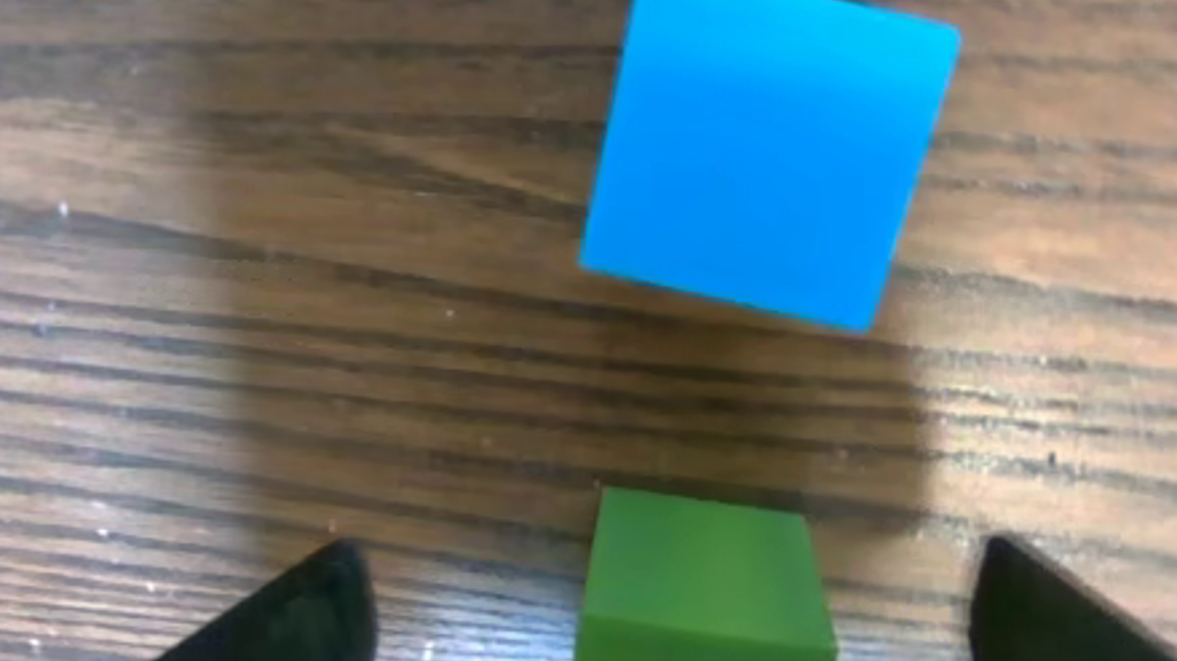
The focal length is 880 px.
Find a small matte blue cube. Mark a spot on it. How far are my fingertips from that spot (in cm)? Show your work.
Where the fingertips would meet: at (648, 591), depth ≈ 9.9 cm
Small matte blue cube: at (785, 81), depth ≈ 7.2 cm
Ahead = object depth - fingertip depth = 7.2 - 9.9 = -2.7 cm
Right of the fingertips ≈ 1.1 cm
Down from the fingertips ≈ -5.0 cm
Straight-line distance = sqrt(ahead^2 + right^2 + down^2) = sqrt((-2.7)^2 + 1.1^2 + (-5.0)^2) = 5.8 cm
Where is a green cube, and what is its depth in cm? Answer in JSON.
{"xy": [707, 630], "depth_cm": 8.6}
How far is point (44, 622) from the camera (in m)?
0.119
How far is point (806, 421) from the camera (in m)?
0.108
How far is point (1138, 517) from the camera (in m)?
0.110
